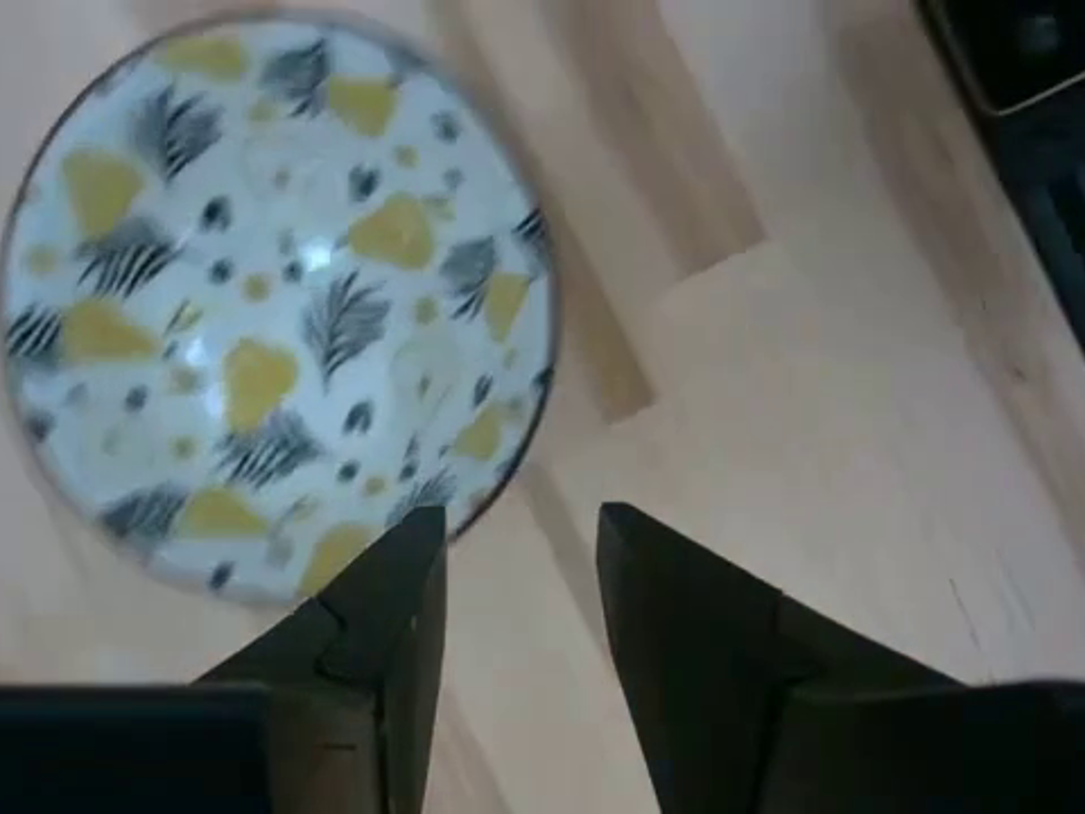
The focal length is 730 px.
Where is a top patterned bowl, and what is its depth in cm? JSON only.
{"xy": [279, 304], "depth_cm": 20.2}
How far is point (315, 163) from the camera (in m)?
0.18
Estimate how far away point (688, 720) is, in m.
0.08
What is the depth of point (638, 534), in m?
0.09
